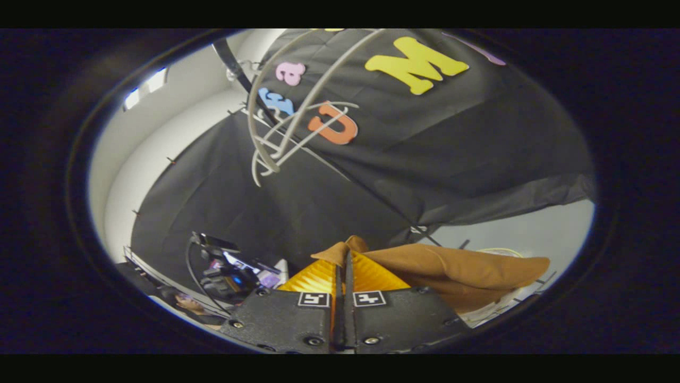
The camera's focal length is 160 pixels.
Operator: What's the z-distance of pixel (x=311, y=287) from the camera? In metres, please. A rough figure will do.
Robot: 0.09 metres.
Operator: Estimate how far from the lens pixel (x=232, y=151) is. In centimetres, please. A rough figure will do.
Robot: 106 centimetres.
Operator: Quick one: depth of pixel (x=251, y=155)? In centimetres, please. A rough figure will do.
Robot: 102 centimetres.
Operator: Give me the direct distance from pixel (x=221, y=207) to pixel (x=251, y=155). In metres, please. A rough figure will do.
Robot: 0.68 metres.
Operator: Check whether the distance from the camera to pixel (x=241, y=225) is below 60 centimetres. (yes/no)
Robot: No.
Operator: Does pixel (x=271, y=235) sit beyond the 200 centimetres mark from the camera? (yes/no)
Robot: No.
